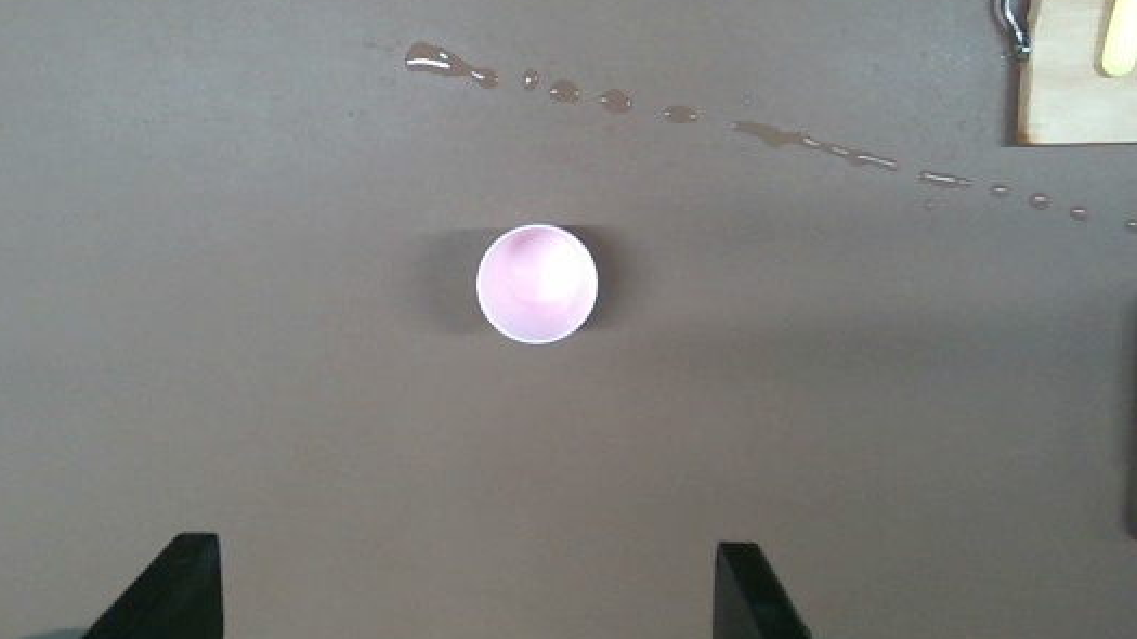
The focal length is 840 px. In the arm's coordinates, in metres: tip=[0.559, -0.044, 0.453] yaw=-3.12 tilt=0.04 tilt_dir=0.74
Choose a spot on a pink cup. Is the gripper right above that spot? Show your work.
Pink cup: pixel (538, 278)
Going straight down, the gripper lands at: (526, 287)
Offset right in the image ~ 0.008 m
Offset up in the image ~ 0.007 m
Image right, in the arm's axes = (cos(yaw), sin(yaw)) = (cos(-3.12), sin(-3.12)) = (-1.000, -0.022)
Image up, in the arm's axes = (-sin(yaw), cos(yaw)) = (0.022, -1.000)
Move = offset right * image right + offset up * image up = 0.008 * (-1.000, -0.022) + 0.007 * (0.022, -1.000) = (-0.008, -0.007) m
Goal = tip + move = (0.559, -0.044) + (-0.008, -0.007) = (0.551, -0.051) m
Distance to move = sqrt((-0.008)**2 + (-0.007)**2) = 0.011 m
Lined up (within 0.02 m)? 0.011 < 0.02, so yes
